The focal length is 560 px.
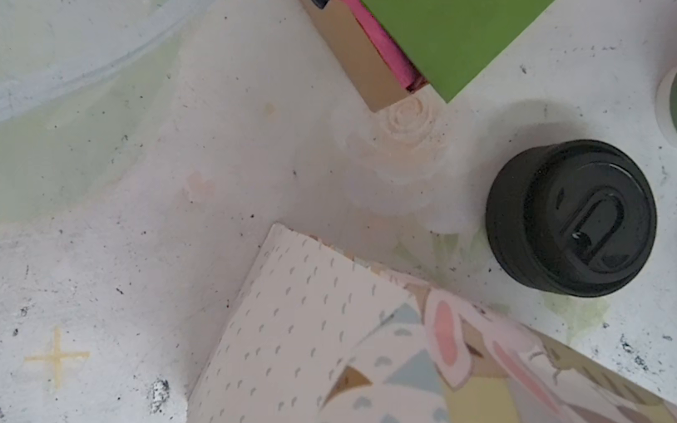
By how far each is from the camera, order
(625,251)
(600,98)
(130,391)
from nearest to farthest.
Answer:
1. (130,391)
2. (625,251)
3. (600,98)

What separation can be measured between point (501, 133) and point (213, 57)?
191 millimetres

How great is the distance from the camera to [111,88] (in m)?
0.308

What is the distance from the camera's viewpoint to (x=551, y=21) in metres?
0.385

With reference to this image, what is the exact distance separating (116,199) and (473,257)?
0.733 feet

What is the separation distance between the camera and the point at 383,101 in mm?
326

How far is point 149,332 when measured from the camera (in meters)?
0.316

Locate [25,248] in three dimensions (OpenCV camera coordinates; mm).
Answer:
(-173, 19, 297)

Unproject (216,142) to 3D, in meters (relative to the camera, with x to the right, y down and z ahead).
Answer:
(-0.073, -0.038, 0.325)

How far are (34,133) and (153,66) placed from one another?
0.073m

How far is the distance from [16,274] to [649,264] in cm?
40.9

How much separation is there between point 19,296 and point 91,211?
57 millimetres

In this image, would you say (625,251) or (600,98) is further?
(600,98)

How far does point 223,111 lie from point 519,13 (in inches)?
6.78

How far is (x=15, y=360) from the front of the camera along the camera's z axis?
0.973ft

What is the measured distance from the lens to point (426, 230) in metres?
0.362

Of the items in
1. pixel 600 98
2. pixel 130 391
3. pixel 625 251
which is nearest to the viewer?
pixel 130 391

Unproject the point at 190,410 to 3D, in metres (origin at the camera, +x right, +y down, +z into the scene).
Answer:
(-0.086, 0.106, 0.314)

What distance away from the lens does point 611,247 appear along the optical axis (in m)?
0.337

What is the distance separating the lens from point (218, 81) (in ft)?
1.064

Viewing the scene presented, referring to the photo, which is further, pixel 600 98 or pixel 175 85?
pixel 600 98

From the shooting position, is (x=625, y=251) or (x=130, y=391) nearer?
(x=130, y=391)

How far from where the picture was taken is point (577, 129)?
0.391 meters
